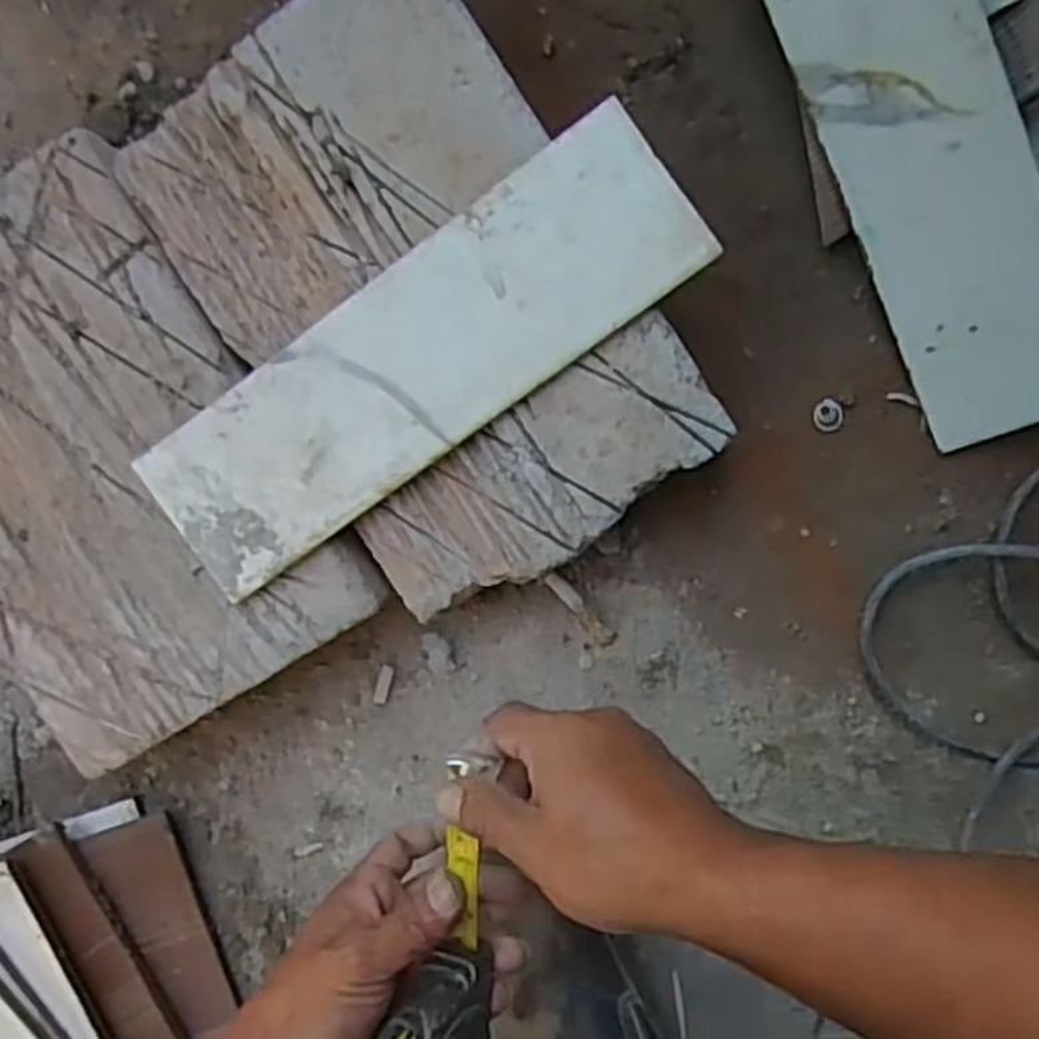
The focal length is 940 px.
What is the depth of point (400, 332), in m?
0.465
